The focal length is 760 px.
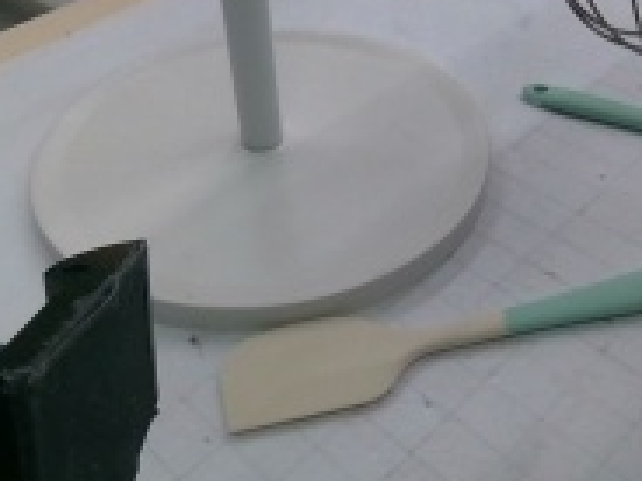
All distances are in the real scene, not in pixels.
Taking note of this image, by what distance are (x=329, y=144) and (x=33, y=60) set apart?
0.201m

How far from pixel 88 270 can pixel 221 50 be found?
1.101 ft

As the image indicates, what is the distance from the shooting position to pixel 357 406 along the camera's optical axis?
0.255 m

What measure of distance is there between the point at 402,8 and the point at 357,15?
1.14 inches

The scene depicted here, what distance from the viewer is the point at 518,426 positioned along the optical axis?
248mm

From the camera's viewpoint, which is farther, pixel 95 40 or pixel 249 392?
pixel 95 40

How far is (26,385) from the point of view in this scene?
0.069 meters

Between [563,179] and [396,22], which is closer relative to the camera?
[563,179]

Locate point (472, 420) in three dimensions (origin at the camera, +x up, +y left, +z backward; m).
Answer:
(-0.060, -0.051, -0.250)

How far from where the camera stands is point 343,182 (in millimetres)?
328

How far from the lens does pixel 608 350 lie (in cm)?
26.9

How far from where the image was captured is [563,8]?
1.491 ft

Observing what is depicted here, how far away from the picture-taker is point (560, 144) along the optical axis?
35.6 centimetres

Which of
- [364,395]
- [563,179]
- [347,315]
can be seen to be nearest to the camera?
[364,395]

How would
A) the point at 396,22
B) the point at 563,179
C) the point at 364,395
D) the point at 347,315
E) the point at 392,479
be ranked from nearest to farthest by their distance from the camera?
the point at 392,479 < the point at 364,395 < the point at 347,315 < the point at 563,179 < the point at 396,22

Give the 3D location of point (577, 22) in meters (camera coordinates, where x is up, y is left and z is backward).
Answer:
(0.127, -0.150, -0.440)

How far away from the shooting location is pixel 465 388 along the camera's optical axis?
0.260 meters

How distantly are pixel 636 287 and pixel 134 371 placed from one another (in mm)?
235

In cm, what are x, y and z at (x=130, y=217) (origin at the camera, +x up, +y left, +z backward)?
(0.9, 7.9, -31.8)

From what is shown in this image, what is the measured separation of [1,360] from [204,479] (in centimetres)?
17.9

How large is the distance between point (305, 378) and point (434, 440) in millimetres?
49

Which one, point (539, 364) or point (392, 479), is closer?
point (392, 479)

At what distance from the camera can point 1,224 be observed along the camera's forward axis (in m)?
0.334
